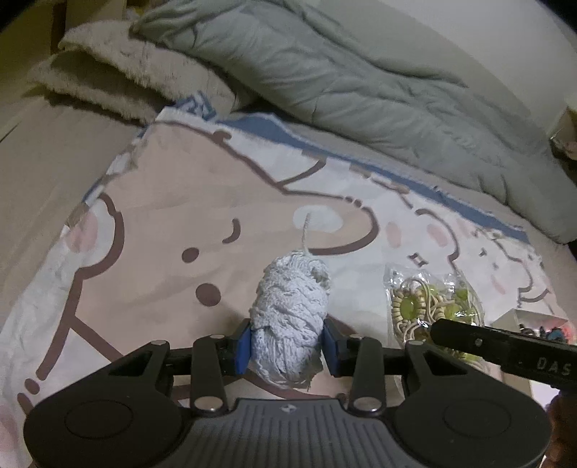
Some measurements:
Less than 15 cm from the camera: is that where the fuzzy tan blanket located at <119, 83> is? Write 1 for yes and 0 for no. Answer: 0
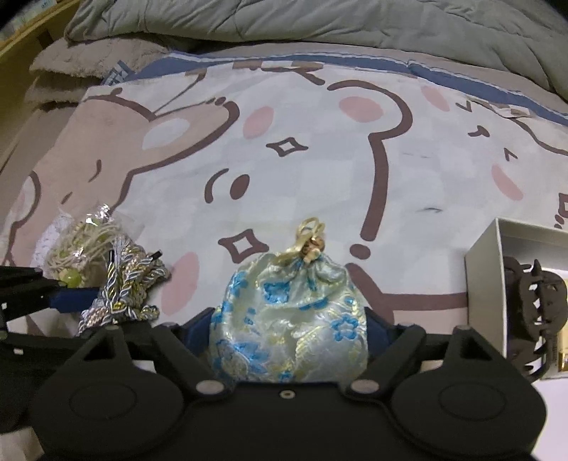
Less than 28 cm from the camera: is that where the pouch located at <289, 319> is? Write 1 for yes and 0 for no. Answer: 1
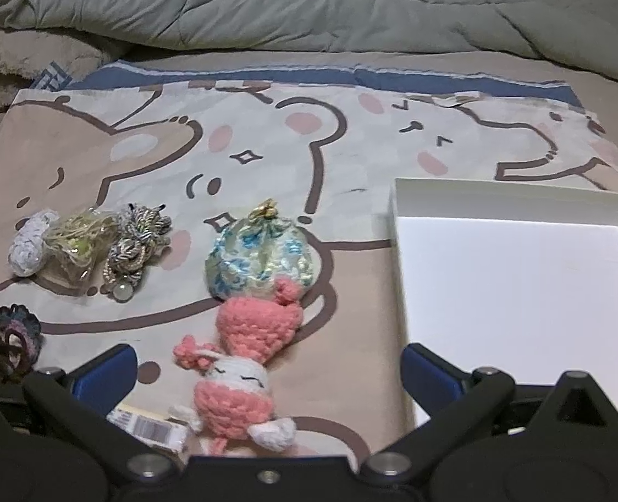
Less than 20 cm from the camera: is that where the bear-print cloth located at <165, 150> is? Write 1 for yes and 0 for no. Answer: 0
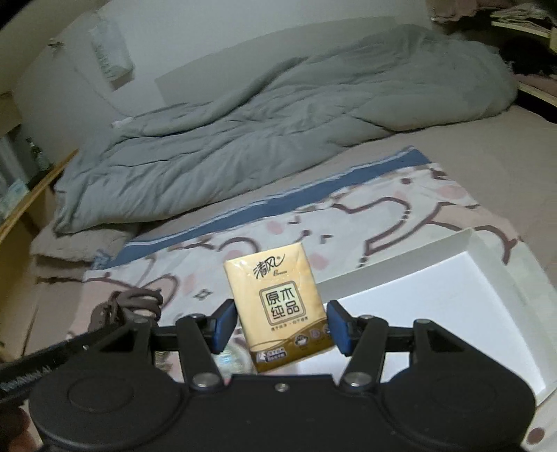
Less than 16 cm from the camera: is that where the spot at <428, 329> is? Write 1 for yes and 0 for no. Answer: 1
